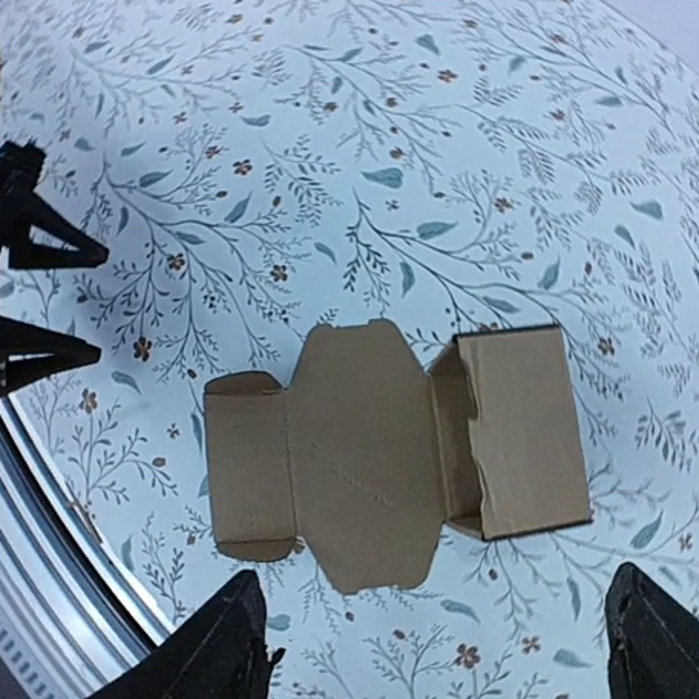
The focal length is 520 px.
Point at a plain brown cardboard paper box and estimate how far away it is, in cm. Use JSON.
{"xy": [374, 452], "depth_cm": 34.8}
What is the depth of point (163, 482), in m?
0.335
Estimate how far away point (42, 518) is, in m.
0.318
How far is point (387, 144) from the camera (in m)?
0.417
